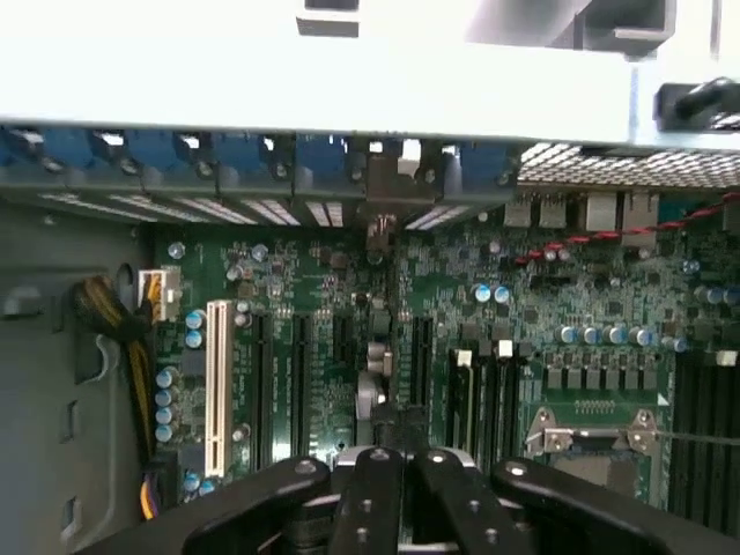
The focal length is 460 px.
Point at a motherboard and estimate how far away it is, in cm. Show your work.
Location: (527, 349)
Opposite edges: (156, 347), (731, 354)
Apparent span = √((731 − 156)² + (354 − 347)²) = 575 px
True span ≈ 29.1 cm
Depth = focal length × true span ÷ apparent span = 460 × 29.1 ÷ 575 = 23.3 cm
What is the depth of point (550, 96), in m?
0.09
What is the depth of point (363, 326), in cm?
23.5
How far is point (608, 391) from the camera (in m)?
0.24
